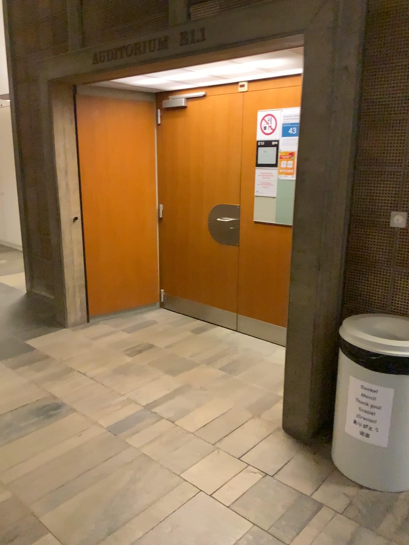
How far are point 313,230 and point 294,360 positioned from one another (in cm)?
70

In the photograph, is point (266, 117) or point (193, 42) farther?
point (266, 117)

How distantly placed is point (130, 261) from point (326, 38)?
112 inches

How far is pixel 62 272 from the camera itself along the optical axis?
4.00 m

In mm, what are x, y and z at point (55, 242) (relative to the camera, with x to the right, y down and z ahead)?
(-1299, -209, 3963)

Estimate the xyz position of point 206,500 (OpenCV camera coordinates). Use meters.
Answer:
(0.01, 1.05, 2.04)

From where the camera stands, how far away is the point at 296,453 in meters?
2.37

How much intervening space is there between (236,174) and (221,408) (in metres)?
1.93

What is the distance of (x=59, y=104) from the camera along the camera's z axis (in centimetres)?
368

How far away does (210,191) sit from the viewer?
401 cm

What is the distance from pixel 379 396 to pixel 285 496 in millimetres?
625

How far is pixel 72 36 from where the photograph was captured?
12.5ft

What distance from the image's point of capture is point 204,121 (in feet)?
12.9

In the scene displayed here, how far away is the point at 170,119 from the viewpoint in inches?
166

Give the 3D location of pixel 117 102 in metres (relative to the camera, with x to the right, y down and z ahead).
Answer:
(-0.76, -1.45, 4.00)

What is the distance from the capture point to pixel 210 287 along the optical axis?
4215 mm

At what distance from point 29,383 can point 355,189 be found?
7.94 feet

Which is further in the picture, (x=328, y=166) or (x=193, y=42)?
(x=193, y=42)

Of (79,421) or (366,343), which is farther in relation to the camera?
(79,421)

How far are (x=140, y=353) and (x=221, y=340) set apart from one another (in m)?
0.73

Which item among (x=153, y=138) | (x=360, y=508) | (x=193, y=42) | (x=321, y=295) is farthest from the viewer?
(x=153, y=138)

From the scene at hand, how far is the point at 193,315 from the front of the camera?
14.4ft

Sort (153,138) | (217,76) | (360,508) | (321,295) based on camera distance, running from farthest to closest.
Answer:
1. (153,138)
2. (217,76)
3. (321,295)
4. (360,508)
